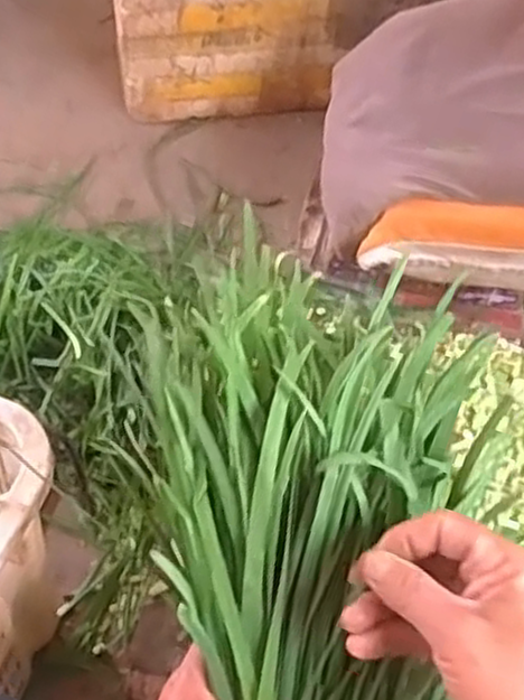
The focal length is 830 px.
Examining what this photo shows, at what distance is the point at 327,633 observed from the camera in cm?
46.1

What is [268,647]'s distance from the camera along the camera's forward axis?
0.45 metres

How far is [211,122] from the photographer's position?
5.422ft

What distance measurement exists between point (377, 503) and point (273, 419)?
0.08 m

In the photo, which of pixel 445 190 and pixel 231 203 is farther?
pixel 231 203

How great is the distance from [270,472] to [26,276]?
80.6cm

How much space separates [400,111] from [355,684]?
0.86 metres

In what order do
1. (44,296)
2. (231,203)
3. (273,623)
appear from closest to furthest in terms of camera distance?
1. (273,623)
2. (44,296)
3. (231,203)

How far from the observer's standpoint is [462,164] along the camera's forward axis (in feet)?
3.47

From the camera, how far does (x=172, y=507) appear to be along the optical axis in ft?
1.52

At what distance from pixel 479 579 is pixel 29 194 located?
1288 millimetres

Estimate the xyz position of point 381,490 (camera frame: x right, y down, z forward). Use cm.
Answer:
(6.7, 7.9, 46.5)

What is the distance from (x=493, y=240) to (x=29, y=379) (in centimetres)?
65.1

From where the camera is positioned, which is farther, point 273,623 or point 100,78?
point 100,78

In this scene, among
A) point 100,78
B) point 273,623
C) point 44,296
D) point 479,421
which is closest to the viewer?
point 273,623

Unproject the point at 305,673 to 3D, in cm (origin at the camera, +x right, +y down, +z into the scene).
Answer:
(2.4, 18.2, 46.4)

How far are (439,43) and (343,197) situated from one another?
10.89 inches

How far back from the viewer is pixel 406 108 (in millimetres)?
1142

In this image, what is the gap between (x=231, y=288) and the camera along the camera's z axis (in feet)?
1.65

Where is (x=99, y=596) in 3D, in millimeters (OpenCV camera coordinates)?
(-199, 301, 1004)

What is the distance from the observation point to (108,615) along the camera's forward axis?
39.03 inches

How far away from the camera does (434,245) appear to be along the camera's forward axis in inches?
42.96
